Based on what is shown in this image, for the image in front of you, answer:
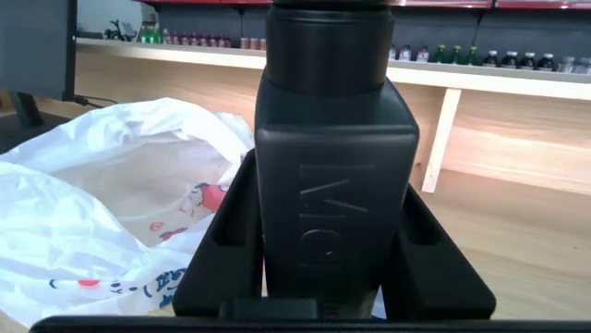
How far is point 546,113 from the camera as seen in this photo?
0.454 meters

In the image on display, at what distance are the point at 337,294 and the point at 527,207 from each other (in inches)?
20.22

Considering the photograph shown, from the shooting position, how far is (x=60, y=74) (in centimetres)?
45.0

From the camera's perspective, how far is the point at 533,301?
1.055 feet

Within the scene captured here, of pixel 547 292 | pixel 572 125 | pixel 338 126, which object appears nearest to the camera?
pixel 338 126

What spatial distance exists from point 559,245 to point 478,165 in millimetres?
162

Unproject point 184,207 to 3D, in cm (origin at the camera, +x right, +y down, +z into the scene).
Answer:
(-13.9, 5.0, 37.6)

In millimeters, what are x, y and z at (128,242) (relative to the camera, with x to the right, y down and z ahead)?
(-124, 56, 223)

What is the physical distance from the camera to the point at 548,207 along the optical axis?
466 millimetres

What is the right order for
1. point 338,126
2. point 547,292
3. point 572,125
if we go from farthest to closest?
point 572,125
point 547,292
point 338,126

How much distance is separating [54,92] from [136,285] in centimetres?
40.1

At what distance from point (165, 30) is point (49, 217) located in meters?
2.631

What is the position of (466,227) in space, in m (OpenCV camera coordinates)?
(0.245, 0.085, 0.431)

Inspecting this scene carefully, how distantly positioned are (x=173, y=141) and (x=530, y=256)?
484mm

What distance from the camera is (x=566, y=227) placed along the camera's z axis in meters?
0.434

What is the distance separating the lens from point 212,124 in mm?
365

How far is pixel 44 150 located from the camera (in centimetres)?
33.0

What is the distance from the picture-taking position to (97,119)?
14.91 inches

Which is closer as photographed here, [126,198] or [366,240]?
[366,240]

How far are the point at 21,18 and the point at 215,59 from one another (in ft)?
1.081

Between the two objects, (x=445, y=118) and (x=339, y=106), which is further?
(x=445, y=118)

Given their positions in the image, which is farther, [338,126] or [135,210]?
[135,210]

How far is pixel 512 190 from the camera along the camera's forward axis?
0.498 m
